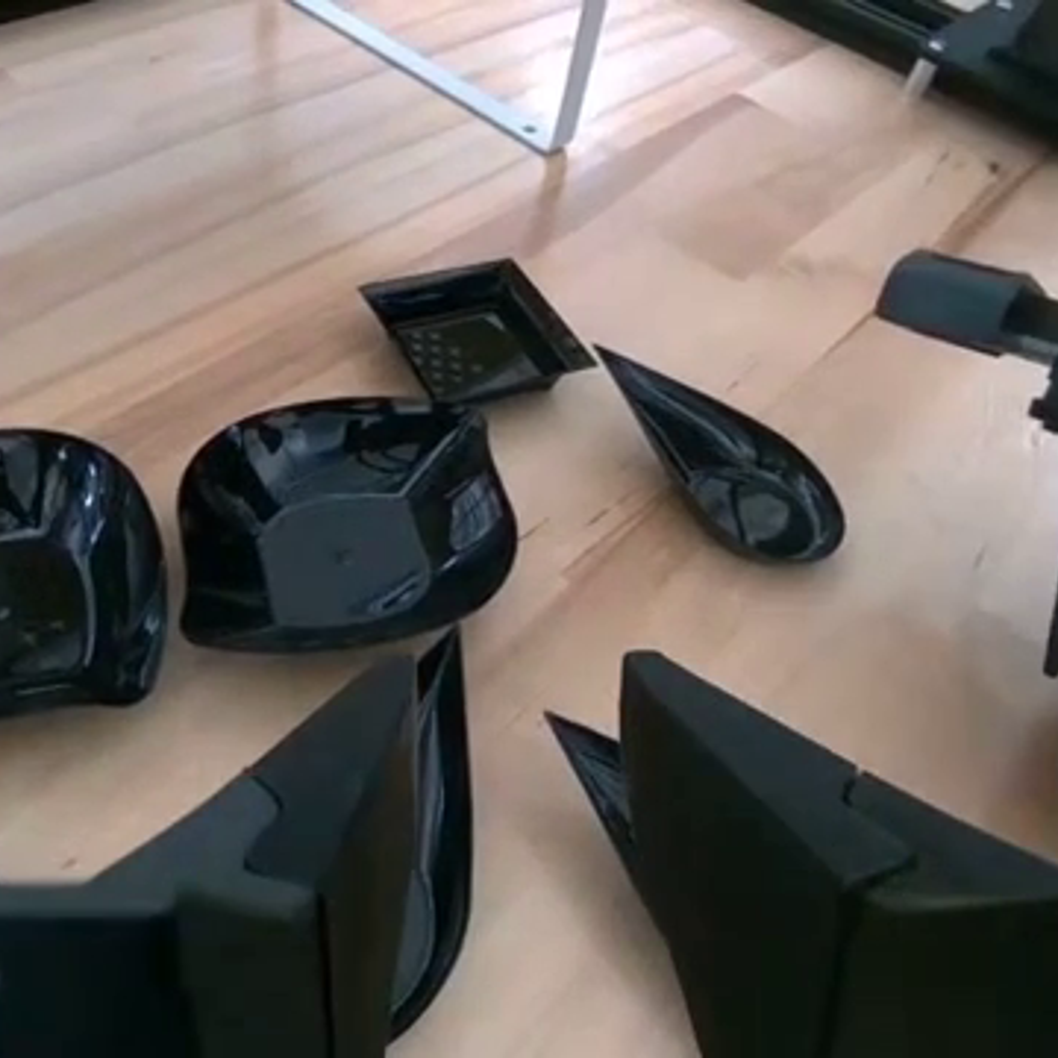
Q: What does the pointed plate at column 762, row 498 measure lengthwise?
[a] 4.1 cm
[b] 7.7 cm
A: [b] 7.7 cm
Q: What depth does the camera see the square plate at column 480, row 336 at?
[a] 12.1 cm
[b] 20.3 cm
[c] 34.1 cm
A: [c] 34.1 cm
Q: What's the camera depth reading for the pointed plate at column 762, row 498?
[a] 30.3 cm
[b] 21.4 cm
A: [a] 30.3 cm
